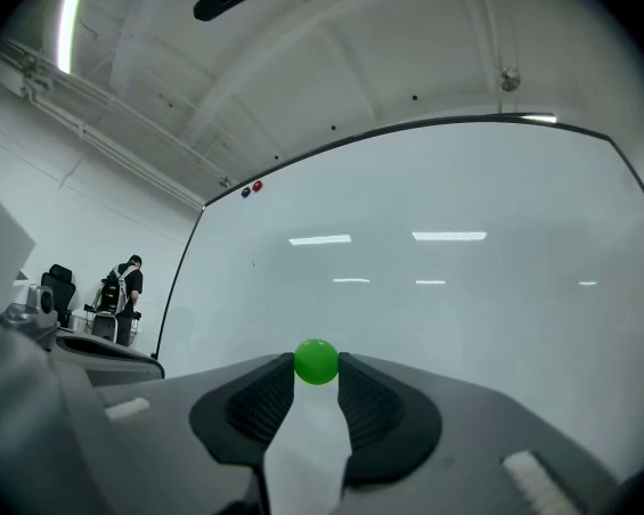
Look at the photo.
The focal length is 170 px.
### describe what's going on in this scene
a dark gripper is holding a round green object in front of a large whiteboard with a red and a dark blue magnet near its top left corner. off to the left, a person wearing a backpack stands near a black office chair. the room has white walls and a high white ceiling with bright lights.

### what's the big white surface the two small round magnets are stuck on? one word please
whiteboard

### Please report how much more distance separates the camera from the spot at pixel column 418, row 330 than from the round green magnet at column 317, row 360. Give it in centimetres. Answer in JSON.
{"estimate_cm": 3.7}

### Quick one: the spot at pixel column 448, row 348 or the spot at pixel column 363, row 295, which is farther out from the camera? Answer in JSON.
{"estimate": "spot at pixel column 363, row 295"}

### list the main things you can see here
gripper, green ball-like object, whiteboard, magnets, person, backpack, office chair, ceiling light

